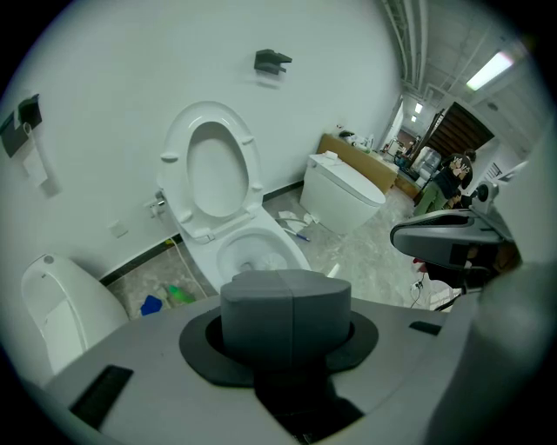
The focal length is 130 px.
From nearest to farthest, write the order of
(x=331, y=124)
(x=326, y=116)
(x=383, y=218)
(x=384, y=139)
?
1. (x=326, y=116)
2. (x=331, y=124)
3. (x=383, y=218)
4. (x=384, y=139)

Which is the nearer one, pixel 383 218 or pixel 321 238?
pixel 321 238

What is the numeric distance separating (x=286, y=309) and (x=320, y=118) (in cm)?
147.4

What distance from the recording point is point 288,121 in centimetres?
82.4

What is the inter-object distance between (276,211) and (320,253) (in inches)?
22.81

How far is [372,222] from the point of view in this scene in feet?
4.76

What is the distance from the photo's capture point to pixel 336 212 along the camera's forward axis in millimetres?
1011

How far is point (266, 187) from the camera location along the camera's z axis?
1.12m

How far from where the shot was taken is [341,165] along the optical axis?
1.10m

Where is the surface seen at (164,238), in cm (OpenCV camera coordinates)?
(-71.2, 8.5, 67.9)

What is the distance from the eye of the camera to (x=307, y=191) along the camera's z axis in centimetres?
114.2

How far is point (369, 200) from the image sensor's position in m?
0.79

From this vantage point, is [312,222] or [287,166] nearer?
[287,166]

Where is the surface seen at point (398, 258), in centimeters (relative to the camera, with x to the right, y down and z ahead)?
(128.0, 35.5, 108.1)

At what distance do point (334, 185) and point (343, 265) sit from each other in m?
0.64

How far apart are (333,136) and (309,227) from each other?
1.02 m

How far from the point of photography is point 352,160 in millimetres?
1083

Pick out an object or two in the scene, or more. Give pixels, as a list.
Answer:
- bowl [253, 255]
